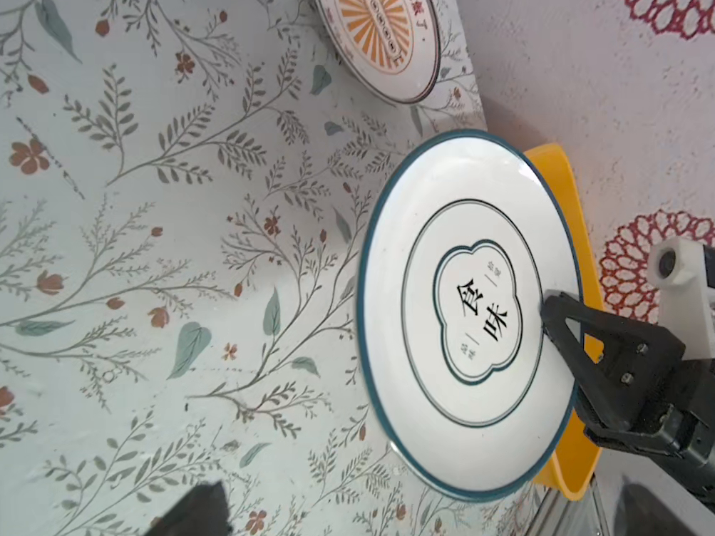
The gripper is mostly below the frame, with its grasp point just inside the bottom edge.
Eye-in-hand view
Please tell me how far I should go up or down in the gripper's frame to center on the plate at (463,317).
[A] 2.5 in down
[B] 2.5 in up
A
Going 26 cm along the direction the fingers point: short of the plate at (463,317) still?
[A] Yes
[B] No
B
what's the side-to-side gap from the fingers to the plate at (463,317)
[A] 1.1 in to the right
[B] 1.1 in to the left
A
